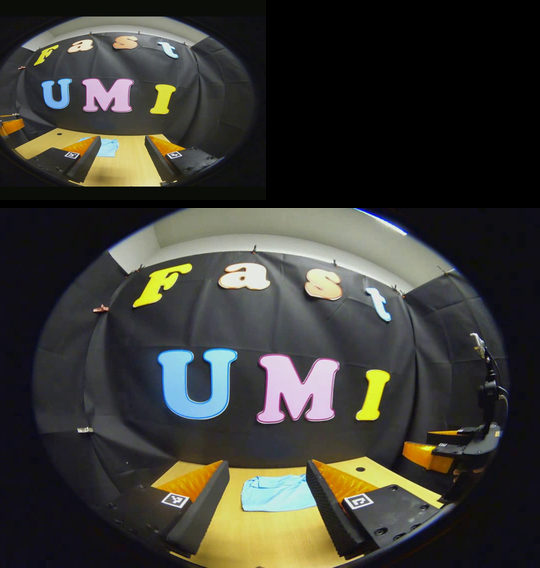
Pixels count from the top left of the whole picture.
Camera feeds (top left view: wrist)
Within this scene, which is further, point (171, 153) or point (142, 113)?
point (142, 113)

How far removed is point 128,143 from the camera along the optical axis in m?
0.69

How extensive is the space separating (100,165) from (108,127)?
399mm

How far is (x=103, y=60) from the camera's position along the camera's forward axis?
0.63m

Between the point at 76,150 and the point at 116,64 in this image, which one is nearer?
the point at 76,150

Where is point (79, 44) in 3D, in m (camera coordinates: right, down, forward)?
(-0.517, -0.655, 0.610)

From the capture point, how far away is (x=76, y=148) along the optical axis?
82mm

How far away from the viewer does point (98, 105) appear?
67.5 centimetres

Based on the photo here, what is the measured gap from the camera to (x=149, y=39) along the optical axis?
0.67m

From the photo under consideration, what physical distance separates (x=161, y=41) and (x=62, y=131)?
1499mm

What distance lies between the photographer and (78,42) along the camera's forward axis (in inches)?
23.81

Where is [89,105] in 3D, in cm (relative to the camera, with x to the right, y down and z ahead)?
(-35.1, 4.6, 65.7)

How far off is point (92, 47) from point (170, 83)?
80.0 cm

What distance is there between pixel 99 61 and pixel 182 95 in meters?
0.81

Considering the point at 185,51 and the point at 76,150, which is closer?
the point at 76,150

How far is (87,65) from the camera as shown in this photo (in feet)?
2.03

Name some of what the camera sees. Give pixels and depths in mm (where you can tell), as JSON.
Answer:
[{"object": "black cloth wall", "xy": [208, 97]}, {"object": "shirt", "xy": [108, 147], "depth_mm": 584}]

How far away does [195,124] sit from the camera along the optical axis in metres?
0.75
